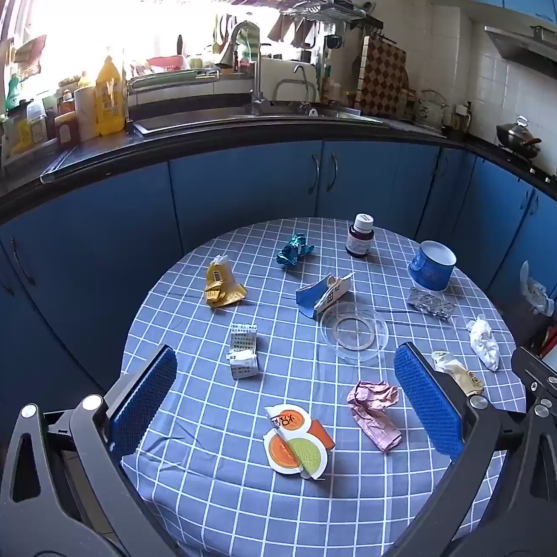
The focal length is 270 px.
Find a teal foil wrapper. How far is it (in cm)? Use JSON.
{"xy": [294, 250], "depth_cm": 40.9}
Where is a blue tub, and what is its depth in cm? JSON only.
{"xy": [432, 265], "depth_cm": 38.0}
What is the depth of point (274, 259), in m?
0.437
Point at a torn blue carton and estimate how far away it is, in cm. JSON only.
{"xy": [324, 293], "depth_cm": 35.6}
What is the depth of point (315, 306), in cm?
32.8
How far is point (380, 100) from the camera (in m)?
1.077
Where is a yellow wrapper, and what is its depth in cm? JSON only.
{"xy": [221, 282], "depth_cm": 36.0}
